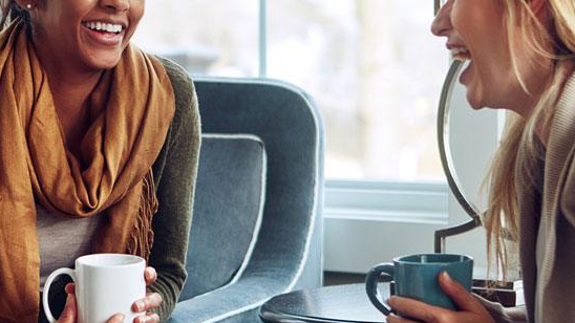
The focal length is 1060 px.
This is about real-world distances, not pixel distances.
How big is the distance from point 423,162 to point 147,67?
0.99m

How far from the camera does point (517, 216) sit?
4.74ft

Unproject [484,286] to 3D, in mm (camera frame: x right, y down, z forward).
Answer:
(327, 208, 1770)

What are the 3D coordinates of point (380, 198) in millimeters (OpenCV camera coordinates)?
(222, 89, 2549)

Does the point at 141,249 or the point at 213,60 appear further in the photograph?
the point at 213,60

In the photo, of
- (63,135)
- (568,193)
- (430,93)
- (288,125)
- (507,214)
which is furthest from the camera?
(430,93)

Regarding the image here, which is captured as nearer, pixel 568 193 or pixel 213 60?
pixel 568 193

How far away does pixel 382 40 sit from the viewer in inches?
102

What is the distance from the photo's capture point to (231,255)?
2127 mm

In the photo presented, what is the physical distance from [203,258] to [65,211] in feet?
1.62

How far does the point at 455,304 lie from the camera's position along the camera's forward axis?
1352mm

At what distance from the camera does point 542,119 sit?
1.30 m

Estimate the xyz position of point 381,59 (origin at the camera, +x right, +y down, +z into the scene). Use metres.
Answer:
(0.23, -0.25, 2.59)

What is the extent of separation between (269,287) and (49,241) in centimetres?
44

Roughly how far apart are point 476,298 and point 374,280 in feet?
0.57

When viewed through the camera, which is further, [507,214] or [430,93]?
[430,93]

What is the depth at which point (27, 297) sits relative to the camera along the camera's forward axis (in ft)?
5.39

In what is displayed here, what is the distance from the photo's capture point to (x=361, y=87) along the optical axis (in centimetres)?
264

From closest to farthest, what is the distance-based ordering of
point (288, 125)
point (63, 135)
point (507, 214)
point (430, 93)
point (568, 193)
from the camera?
point (568, 193) → point (507, 214) → point (63, 135) → point (288, 125) → point (430, 93)

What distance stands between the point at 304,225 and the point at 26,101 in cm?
66

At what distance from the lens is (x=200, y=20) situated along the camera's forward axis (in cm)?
270

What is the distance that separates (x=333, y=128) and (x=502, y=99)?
134 cm

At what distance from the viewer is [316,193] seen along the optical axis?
2153 millimetres
